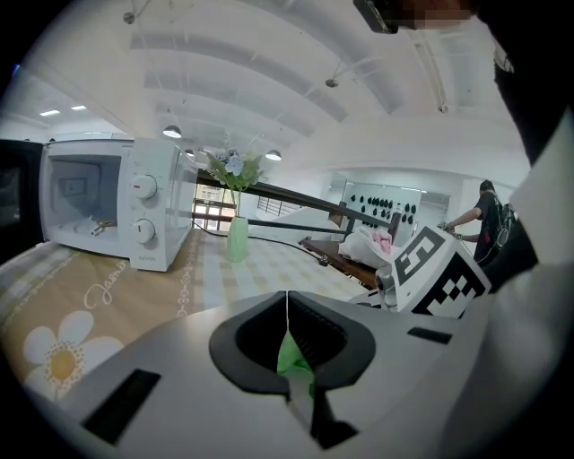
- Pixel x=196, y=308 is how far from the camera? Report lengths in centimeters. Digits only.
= 18
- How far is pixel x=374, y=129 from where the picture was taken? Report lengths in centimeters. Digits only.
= 241
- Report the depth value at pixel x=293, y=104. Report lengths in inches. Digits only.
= 114
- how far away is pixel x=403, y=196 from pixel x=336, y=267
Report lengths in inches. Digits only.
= 175
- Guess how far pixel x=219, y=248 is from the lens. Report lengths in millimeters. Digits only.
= 414
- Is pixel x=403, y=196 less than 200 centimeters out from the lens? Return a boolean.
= false
